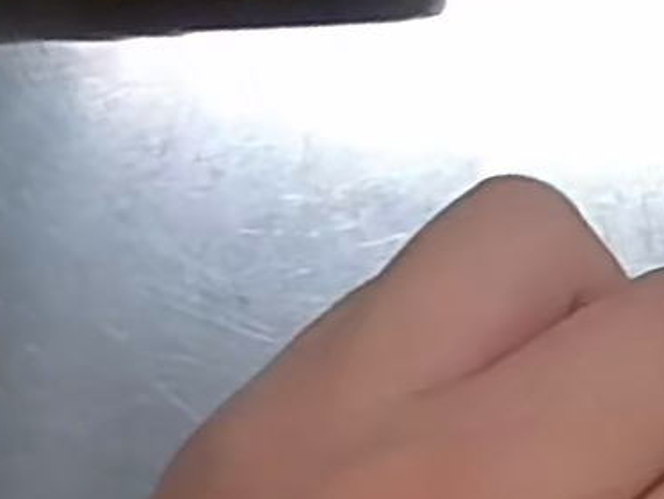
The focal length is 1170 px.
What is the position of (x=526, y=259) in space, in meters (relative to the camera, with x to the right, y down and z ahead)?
(0.024, 0.001, 0.150)

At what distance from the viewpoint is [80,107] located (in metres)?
0.432

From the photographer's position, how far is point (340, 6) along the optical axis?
0.190m

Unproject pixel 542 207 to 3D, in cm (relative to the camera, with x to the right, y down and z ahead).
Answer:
(2.7, -0.6, 15.5)

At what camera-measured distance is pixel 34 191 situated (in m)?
0.427

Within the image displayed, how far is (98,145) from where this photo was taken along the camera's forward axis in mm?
438

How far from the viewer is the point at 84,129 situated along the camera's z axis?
434 mm

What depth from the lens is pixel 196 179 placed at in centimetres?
45.5

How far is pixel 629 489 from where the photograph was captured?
128mm

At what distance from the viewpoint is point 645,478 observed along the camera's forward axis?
0.427ft

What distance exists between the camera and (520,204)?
15.4 centimetres
